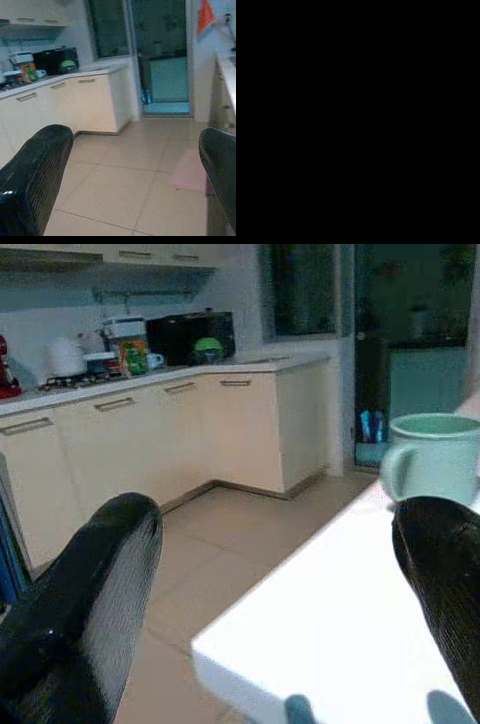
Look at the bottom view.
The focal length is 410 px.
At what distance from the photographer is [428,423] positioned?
1.228ft

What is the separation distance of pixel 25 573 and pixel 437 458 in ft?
5.134

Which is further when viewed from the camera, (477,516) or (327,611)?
(327,611)

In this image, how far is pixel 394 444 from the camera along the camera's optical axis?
1.139 feet

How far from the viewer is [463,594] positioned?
7.2 cm

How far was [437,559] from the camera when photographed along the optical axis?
8.0 centimetres

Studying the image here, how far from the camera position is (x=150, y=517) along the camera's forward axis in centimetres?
9.5

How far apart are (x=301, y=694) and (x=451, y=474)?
0.744 ft

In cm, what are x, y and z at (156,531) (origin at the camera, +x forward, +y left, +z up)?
(10.6, 2.2, -1.2)

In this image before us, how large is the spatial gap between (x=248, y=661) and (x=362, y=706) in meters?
0.062

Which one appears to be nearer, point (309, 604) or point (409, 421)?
point (309, 604)

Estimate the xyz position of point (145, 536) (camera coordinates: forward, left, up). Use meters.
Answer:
(0.091, 0.021, -0.012)

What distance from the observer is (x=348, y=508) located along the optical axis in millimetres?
369

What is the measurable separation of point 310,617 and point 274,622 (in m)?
0.022

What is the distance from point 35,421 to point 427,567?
165.7 cm

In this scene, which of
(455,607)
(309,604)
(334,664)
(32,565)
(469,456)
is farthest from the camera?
(32,565)

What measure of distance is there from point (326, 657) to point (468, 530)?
16.1 cm

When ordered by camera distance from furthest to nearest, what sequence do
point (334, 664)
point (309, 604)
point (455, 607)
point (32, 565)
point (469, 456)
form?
1. point (32, 565)
2. point (469, 456)
3. point (309, 604)
4. point (334, 664)
5. point (455, 607)

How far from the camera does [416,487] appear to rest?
0.344m

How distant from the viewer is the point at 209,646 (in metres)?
0.233

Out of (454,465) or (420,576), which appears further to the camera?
(454,465)

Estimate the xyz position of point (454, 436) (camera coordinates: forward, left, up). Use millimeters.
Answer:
(318, -171, 38)

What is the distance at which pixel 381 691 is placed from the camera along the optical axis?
0.623ft
